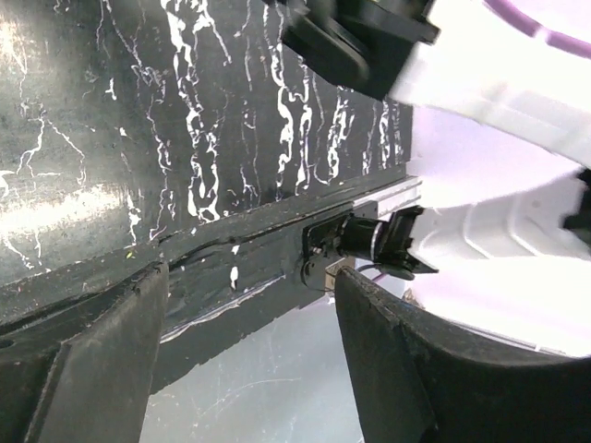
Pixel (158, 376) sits 38 cm from the camera.
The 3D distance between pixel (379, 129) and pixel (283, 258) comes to 29 cm.
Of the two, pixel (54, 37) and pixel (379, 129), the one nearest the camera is pixel (54, 37).
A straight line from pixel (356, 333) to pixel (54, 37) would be 29 cm long.
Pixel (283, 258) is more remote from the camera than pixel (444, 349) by 45 cm.
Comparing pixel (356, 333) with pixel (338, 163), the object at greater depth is pixel (338, 163).
